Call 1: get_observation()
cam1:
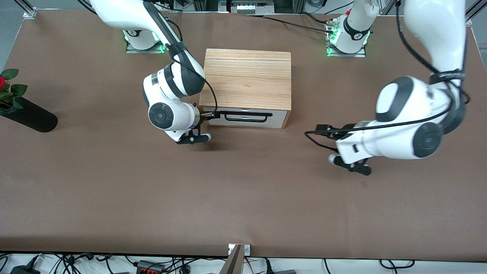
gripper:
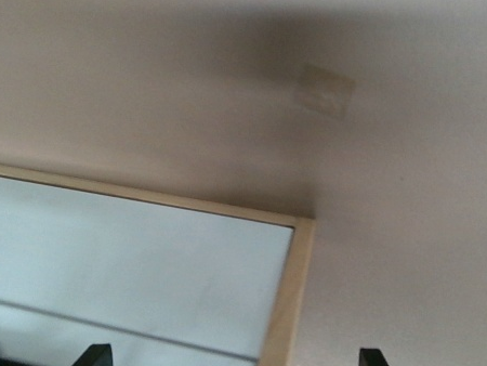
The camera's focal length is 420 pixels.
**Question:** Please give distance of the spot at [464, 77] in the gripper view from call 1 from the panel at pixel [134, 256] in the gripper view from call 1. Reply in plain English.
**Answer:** The distance separating the spot at [464, 77] in the gripper view from call 1 and the panel at pixel [134, 256] in the gripper view from call 1 is roughly 7.8 in.

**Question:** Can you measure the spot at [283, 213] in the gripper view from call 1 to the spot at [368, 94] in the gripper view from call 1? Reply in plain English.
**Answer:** The 3D distance between the spot at [283, 213] in the gripper view from call 1 and the spot at [368, 94] in the gripper view from call 1 comes to 3.5 in.

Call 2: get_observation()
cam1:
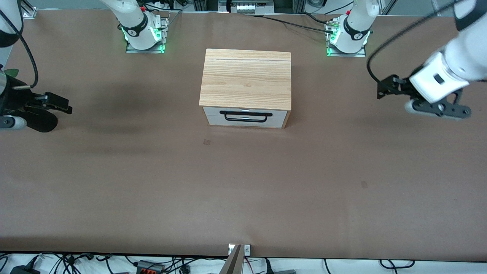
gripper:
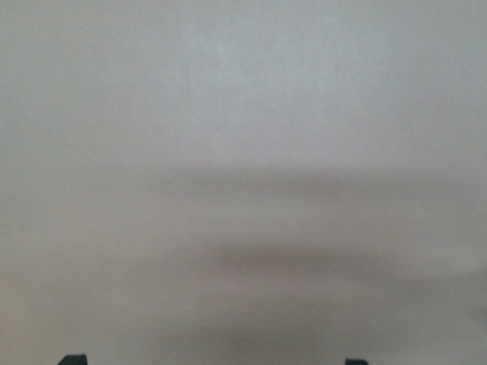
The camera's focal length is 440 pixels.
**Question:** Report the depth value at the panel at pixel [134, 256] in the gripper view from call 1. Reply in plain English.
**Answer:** Seen from the camera, the panel at pixel [134, 256] in the gripper view from call 1 lies at a depth of 9.4 in.

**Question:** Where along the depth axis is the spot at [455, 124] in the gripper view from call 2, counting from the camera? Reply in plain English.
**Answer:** The range from the camera to the spot at [455, 124] in the gripper view from call 2 is 19.9 in.

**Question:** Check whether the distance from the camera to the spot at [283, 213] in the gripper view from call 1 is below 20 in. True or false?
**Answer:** True

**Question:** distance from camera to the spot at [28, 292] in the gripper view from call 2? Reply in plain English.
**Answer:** The depth of the spot at [28, 292] in the gripper view from call 2 is 22.9 in.

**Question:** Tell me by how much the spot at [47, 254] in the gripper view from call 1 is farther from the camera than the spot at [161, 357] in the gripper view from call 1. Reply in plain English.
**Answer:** The spot at [47, 254] in the gripper view from call 1 is farther from the camera than the spot at [161, 357] in the gripper view from call 1 by 2.0 in.

